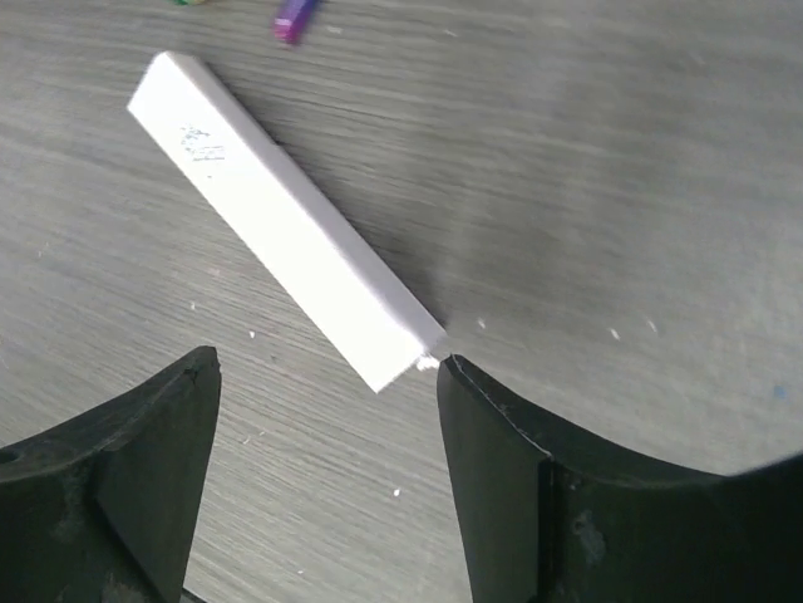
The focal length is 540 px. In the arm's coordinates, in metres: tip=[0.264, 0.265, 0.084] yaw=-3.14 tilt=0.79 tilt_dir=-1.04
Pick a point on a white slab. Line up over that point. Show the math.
White slab: pixel (377, 323)
Spot straight below the gripper: (391, 324)
Error right in the picture ≈ -0.006 m
Error up in the picture ≈ 0.000 m
Picture right, in the arm's axes = (cos(yaw), sin(yaw)) = (cos(-3.14), sin(-3.14)) = (-1.000, -0.002)
Picture up, in the arm's axes = (-sin(yaw), cos(yaw)) = (0.002, -1.000)
Move = error right · picture right + error up · picture up = -0.006 · (-1.000, -0.002) + 0.000 · (0.002, -1.000) = (0.006, 0.000) m
Goal = tip + move = (0.264, 0.265) + (0.006, 0.000) = (0.270, 0.265) m
Length of the move = √(0.006² + 0.000²) = 0.006 m
Lined up already (within 0.02 m)? 0.006 < 0.02, so yes
